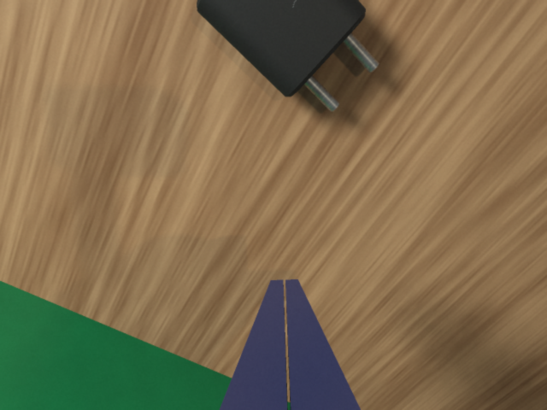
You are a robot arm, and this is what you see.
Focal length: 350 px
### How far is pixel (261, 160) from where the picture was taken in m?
Roughly 0.152 m

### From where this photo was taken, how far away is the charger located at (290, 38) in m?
Roughly 0.113 m

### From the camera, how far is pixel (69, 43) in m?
Roughly 0.135 m

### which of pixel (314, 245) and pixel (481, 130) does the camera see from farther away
Pixel (314, 245)

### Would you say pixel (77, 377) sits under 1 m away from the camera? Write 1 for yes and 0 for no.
1

